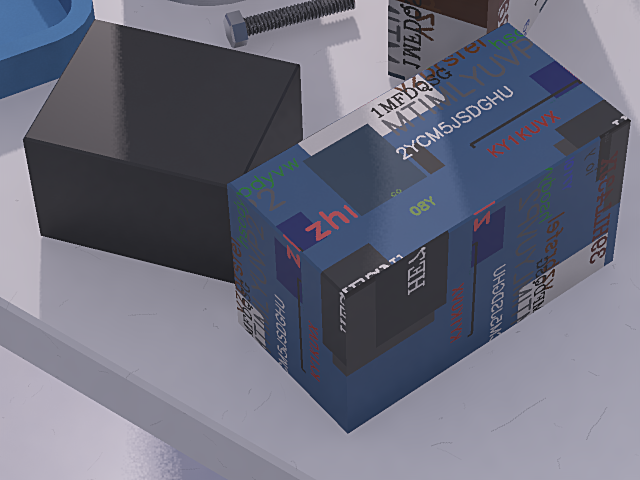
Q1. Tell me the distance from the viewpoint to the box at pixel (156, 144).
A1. 28.0 inches.

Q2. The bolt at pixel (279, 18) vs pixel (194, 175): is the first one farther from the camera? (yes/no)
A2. Yes.

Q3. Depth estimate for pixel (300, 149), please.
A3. 26.8 inches.

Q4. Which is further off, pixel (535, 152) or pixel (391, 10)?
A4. Pixel (391, 10).

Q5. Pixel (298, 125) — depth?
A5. 29.7 inches.

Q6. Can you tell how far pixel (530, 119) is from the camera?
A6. 27.0 inches.

